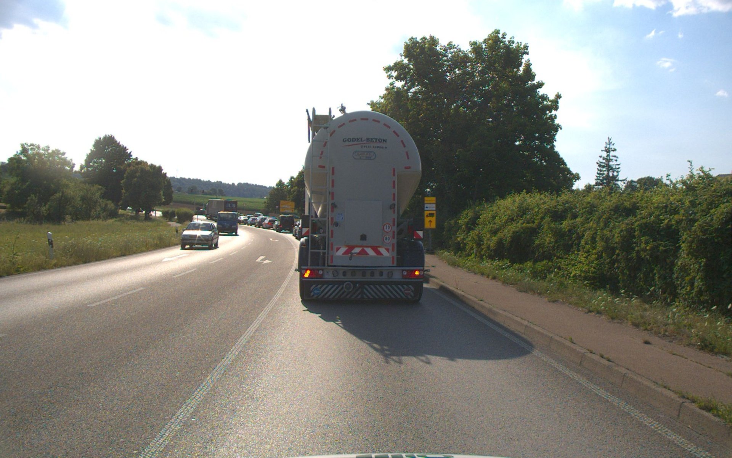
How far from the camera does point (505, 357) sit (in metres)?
7.35

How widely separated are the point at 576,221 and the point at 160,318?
10019mm

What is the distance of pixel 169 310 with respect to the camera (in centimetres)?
1077

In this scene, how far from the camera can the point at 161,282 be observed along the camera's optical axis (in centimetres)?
1555

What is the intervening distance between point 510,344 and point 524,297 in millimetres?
4531

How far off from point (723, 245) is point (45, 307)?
11.3m

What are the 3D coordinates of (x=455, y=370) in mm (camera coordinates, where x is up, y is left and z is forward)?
(-1501, -912, 6703)

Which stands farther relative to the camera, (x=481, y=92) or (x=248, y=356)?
(x=481, y=92)

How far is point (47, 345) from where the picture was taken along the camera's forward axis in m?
7.62

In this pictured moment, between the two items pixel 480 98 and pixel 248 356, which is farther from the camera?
pixel 480 98

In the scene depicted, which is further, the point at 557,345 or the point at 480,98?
the point at 480,98

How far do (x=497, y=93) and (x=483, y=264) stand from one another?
15.7 meters

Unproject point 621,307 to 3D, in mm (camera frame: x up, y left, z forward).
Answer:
(-1237, -3945, 9743)

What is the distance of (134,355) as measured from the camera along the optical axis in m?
7.17

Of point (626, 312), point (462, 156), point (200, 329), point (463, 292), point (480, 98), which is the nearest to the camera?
point (200, 329)

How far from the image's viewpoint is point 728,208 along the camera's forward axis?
360 inches

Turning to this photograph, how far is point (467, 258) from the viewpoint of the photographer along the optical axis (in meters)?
24.0

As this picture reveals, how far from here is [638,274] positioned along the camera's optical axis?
11824 mm

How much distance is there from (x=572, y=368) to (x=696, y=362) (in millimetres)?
1298

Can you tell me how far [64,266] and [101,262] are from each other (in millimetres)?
2669

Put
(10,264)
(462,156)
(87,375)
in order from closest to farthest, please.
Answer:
(87,375) < (10,264) < (462,156)

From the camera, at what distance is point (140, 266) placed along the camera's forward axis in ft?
68.8

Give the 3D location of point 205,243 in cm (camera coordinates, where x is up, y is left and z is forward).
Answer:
(-94, 921, 3403)
